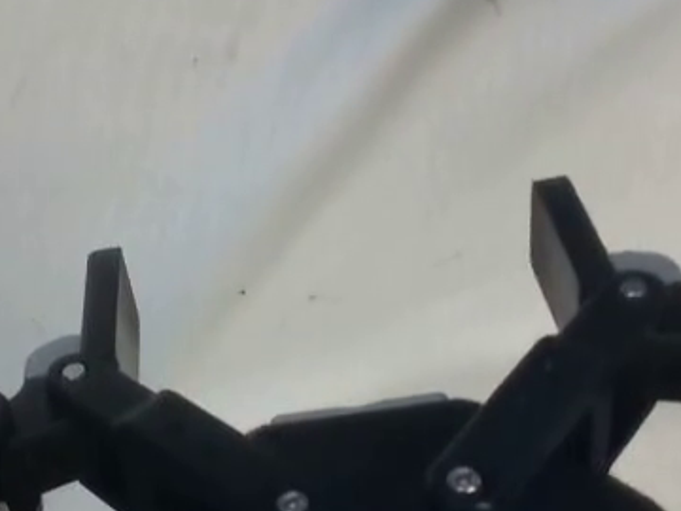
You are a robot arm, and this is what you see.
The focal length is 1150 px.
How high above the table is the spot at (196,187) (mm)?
about 0 mm
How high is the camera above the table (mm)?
about 521 mm
